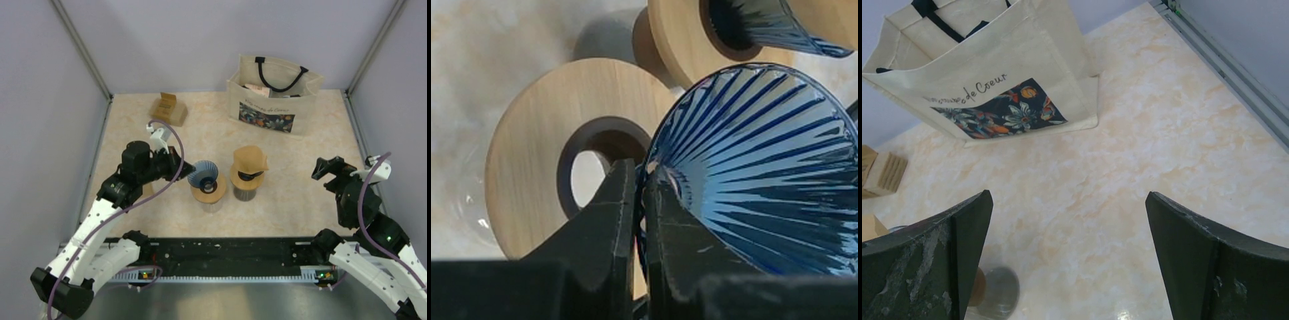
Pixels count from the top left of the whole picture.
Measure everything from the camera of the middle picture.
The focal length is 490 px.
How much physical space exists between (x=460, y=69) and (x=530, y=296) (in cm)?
33.9

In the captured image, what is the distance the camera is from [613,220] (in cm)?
9.9

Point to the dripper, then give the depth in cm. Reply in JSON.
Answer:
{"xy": [760, 171], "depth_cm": 17.1}

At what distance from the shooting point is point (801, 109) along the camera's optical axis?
0.532 feet

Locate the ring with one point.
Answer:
(536, 171)

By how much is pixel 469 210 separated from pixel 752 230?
0.23 m

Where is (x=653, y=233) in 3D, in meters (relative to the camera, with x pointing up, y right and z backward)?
(-0.014, 0.002, -0.093)

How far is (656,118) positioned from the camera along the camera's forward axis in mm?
256

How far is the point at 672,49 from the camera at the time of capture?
0.891 feet

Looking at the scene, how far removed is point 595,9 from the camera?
41.0 centimetres

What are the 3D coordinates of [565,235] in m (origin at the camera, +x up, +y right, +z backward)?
(-0.014, -0.015, -0.091)

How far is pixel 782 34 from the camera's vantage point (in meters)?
0.26

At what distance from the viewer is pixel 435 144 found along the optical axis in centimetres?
33.0

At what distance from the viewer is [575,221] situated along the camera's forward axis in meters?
0.10

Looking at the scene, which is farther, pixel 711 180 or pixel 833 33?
pixel 833 33

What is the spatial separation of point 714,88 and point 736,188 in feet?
0.13

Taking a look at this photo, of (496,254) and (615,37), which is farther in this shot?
(615,37)

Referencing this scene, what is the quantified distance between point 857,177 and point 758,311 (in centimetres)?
14.5

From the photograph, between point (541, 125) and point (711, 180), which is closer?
point (711, 180)
